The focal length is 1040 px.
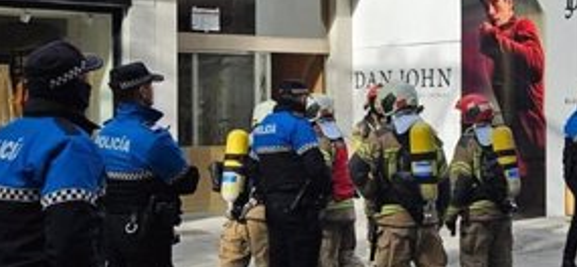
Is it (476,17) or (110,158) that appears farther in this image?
(476,17)

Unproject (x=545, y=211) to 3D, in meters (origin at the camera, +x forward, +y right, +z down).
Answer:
(14.02, 3.53, 1.08)

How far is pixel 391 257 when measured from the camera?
644cm

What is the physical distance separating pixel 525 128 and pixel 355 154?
7.58 metres

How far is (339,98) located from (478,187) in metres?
7.76

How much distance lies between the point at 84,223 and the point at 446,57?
10.0m

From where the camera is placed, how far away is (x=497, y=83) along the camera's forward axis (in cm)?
1341

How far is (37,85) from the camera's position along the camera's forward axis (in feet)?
12.8

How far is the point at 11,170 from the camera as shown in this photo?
3762mm

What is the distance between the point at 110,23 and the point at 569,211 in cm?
657

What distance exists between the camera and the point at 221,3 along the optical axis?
14225 mm

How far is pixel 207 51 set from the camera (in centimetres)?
1411

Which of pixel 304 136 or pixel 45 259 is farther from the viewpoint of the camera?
pixel 304 136

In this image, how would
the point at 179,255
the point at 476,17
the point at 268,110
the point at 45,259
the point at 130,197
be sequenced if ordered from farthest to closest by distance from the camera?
1. the point at 476,17
2. the point at 179,255
3. the point at 268,110
4. the point at 130,197
5. the point at 45,259

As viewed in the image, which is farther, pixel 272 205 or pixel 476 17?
pixel 476 17

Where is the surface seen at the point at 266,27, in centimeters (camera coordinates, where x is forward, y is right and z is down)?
(1461, -30, -149)

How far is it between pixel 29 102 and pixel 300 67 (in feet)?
37.1

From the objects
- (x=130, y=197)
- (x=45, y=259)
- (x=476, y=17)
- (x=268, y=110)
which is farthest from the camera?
(x=476, y=17)

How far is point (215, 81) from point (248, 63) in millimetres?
584

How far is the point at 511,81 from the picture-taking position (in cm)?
1358

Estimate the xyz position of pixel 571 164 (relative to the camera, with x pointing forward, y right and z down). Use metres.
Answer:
(9.13, 2.55, 0.29)

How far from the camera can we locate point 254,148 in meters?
6.62

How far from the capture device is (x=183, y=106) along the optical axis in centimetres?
1393
